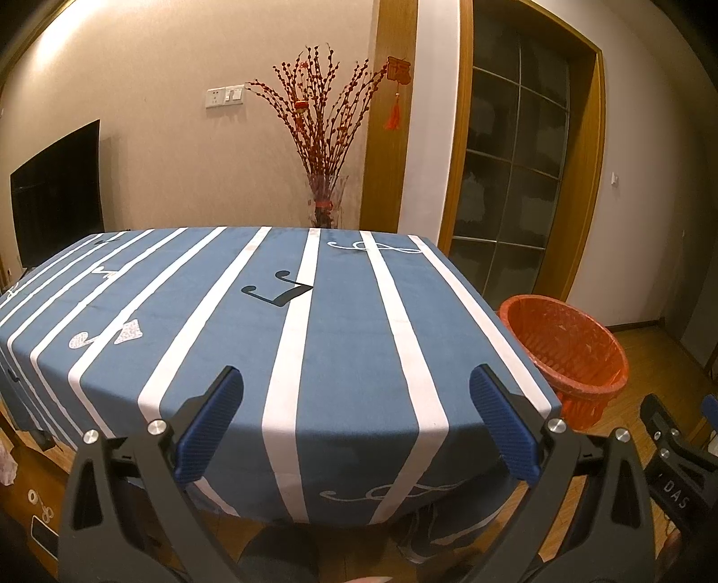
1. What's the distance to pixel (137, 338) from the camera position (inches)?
10.3 inches
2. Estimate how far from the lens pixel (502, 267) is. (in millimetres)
1642 millimetres
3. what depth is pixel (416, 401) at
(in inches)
9.5 inches
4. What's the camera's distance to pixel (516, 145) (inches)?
49.4 inches
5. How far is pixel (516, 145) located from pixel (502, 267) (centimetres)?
79.7 centimetres
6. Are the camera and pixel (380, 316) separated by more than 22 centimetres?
Yes
